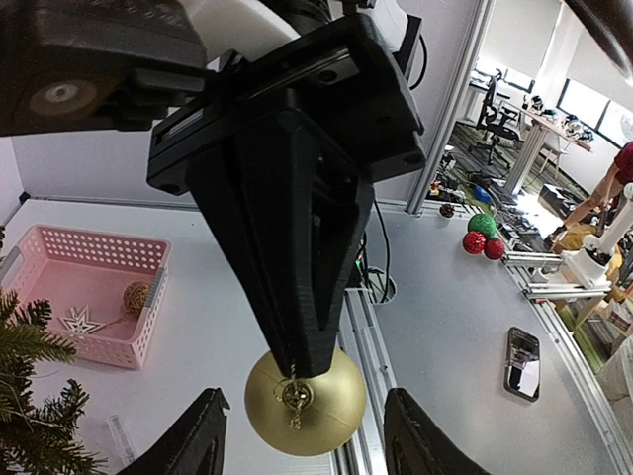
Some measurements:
Along the viewing direction, how far away is the gold bauble at (331, 396)?
A) 5.3cm B) 11.0cm C) 22.7cm
B
From where this photo was taken, how far away is the spot at pixel (437, 24)?
A) 58.3cm B) 30.6cm
A
Which one is closer to the lens, the spot at pixel (344, 193) or the spot at pixel (444, 94), in this image?
A) the spot at pixel (444, 94) B) the spot at pixel (344, 193)
B
distance from camera to the spot at pixel (348, 333)?
A) 26.9cm B) 6.7cm C) 54.1cm D) 13.4cm
C
